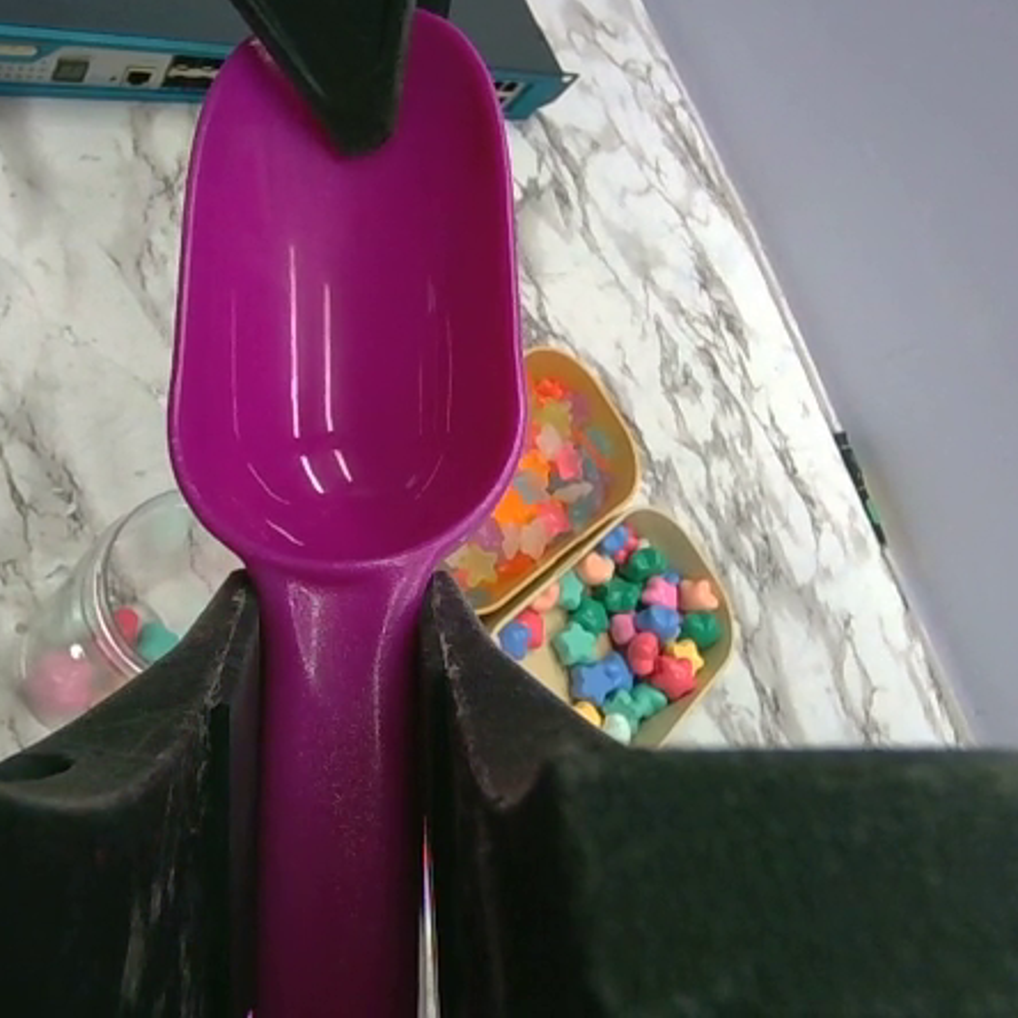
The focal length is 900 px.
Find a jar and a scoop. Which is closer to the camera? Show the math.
Jar: pixel (134, 594), depth ≈ 37.9 cm
Scoop: pixel (347, 370), depth ≈ 16.2 cm
Comparison: 16.2 < 37.9
Closer to the camera: scoop
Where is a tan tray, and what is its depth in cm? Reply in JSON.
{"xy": [647, 523], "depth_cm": 51.7}
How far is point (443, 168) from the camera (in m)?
0.169
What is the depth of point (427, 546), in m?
0.129
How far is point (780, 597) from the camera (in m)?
0.612
